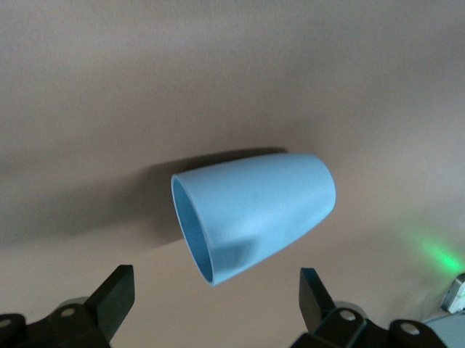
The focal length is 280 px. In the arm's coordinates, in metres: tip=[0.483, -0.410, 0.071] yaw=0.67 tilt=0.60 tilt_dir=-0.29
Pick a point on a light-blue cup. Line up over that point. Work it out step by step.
Light-blue cup: at (243, 209)
Spot straight below the gripper: (213, 273)
Gap right in the image ≈ 0.025 m
Gap up in the image ≈ 0.032 m
Image right, in the arm's axes = (cos(yaw), sin(yaw)) = (cos(0.67), sin(0.67)) = (0.784, 0.621)
Image up, in the arm's axes = (-sin(yaw), cos(yaw)) = (-0.621, 0.784)
Move = gap right · image right + gap up · image up = 0.025 · (0.784, 0.621) + 0.032 · (-0.621, 0.784) = (0.000, 0.041) m
Goal = tip + move = (0.483, -0.410) + (0.000, 0.041) = (0.483, -0.369) m
Length of the move = √(0.000² + 0.041²) = 0.041 m
Lined up before moving (within 0.02 m)? 0.041 ≥ 0.02, so no
